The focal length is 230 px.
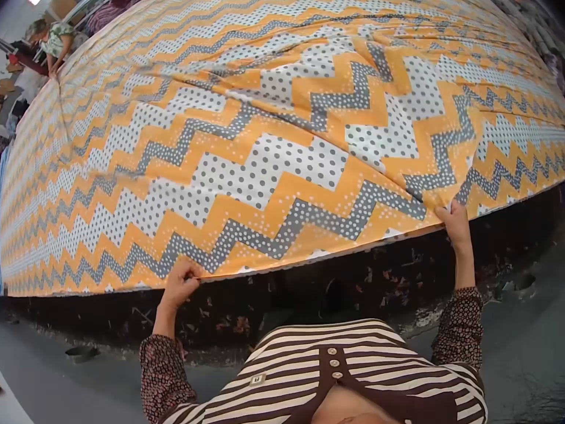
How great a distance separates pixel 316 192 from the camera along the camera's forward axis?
464 millimetres

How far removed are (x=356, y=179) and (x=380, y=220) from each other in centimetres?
9.8

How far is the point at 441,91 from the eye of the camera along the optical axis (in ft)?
1.392

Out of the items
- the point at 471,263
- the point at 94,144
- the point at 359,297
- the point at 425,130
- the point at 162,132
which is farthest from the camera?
the point at 359,297

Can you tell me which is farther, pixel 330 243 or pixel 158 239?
pixel 158 239

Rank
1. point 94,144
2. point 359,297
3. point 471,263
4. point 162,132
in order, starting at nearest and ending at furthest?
point 471,263, point 162,132, point 94,144, point 359,297

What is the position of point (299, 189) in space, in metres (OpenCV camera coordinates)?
(0.035, -0.046, 0.468)

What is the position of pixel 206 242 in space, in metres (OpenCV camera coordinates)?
(-0.174, 0.069, 0.500)

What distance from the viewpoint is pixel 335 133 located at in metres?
0.504

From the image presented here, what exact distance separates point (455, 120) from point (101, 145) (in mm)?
1117

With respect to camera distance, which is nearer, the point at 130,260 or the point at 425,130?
the point at 425,130

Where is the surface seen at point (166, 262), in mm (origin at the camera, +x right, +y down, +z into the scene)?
(-294, 126, 512)

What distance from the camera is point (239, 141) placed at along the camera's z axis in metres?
0.489

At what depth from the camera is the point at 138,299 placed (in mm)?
1265

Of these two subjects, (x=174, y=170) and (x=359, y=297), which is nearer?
(x=174, y=170)

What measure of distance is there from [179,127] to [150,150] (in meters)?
0.108

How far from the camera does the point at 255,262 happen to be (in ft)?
1.587

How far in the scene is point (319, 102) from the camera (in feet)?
1.637

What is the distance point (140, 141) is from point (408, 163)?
721 millimetres

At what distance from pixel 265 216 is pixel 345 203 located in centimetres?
16.9

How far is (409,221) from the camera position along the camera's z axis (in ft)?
1.397

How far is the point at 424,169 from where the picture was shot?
18.11 inches

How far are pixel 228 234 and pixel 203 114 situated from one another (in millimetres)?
328
